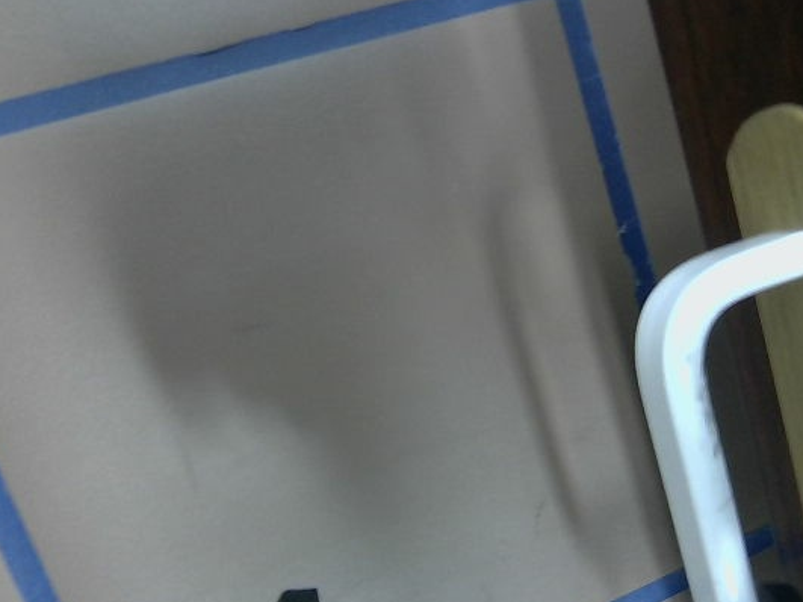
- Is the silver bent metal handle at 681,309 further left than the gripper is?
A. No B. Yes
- A. No
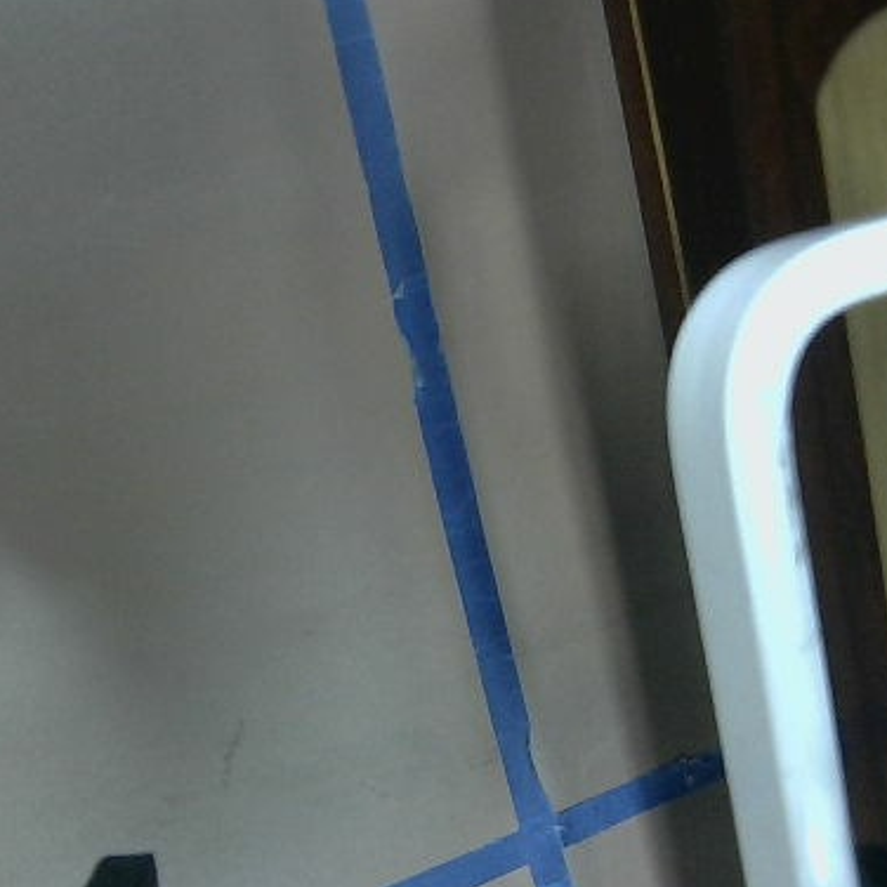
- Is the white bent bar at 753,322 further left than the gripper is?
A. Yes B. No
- B. No
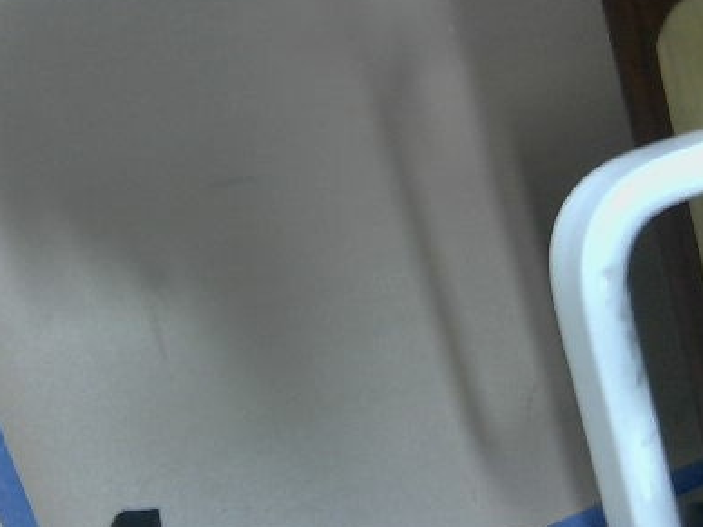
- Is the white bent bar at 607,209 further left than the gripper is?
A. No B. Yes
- A. No
